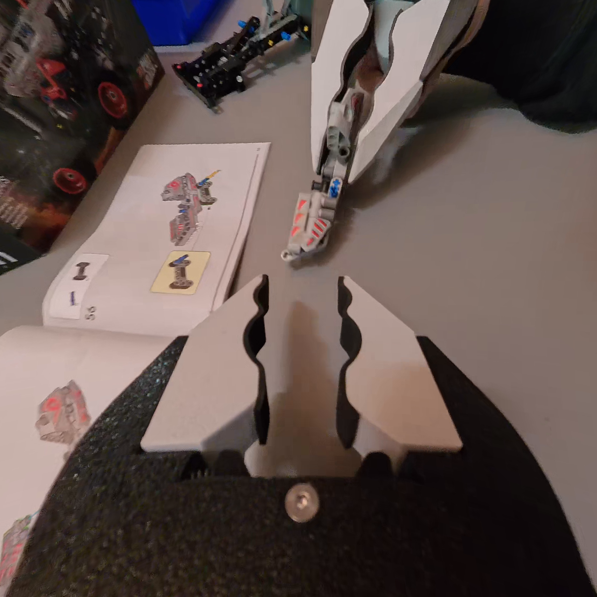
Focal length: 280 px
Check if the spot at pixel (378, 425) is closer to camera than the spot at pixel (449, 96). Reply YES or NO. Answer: YES
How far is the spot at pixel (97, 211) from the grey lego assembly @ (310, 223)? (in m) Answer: 0.197
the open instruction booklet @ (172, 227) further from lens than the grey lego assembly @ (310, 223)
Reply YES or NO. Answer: YES
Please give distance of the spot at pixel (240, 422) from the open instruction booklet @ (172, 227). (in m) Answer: 0.203
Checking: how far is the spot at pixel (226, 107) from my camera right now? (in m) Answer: 0.299
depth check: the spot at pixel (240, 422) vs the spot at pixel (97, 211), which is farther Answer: spot at pixel (97, 211)
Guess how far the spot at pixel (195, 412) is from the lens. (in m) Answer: 0.069
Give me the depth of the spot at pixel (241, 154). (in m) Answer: 0.262
